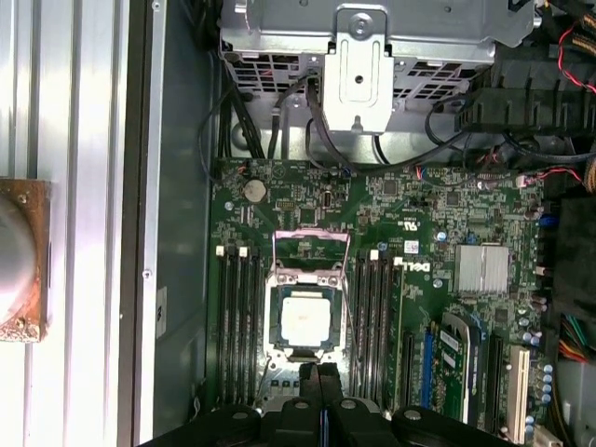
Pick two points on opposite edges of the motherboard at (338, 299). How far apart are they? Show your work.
Physical size ≈ 30.9 cm
Edges: (207, 295), (544, 307)
Apparent size = √((544 − 207)² + (307 − 295)²) = 337 px
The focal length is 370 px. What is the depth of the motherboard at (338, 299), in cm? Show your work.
Depth = focal length × physical size ÷ apparent size = 370 × 30.9 ÷ 337 = 33.9 cm
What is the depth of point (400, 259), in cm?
32.1
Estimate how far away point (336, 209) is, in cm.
34.1
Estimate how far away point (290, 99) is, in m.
0.35
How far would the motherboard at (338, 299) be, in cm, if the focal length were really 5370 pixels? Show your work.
Depth = focal length × physical size ÷ apparent size = 5370 × 30.9 ÷ 337 = 492.4 cm
